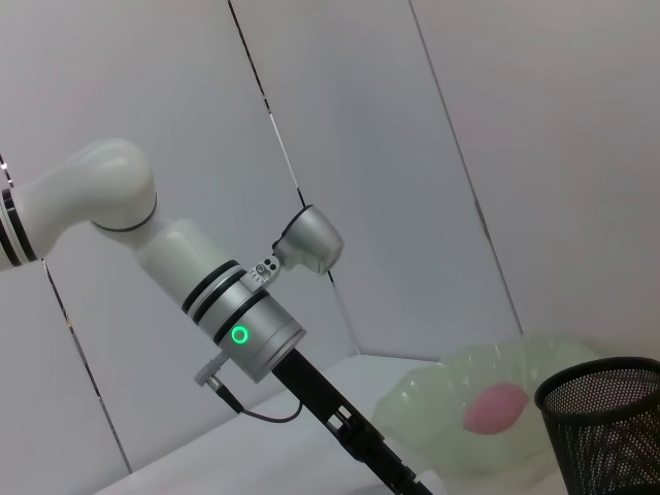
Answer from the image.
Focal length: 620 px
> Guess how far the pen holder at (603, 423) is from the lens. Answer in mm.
It's 373 millimeters away.
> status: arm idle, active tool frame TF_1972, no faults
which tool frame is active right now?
the active tool frame is TF_1972.
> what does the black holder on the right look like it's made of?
black metal mesh
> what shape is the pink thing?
oval, like an egg
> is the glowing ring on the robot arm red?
no, it's green
